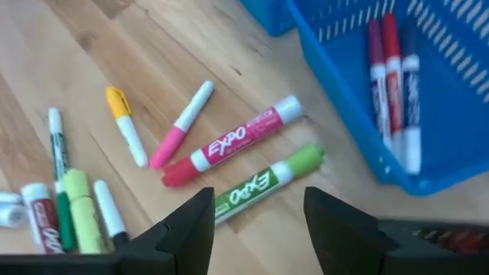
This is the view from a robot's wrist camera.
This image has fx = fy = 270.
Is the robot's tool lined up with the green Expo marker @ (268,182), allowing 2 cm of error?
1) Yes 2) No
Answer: 2)
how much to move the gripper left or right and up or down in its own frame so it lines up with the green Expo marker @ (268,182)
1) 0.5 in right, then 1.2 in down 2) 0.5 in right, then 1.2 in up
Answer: 1)
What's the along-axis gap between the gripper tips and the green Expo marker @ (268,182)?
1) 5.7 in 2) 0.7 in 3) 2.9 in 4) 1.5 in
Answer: 3)
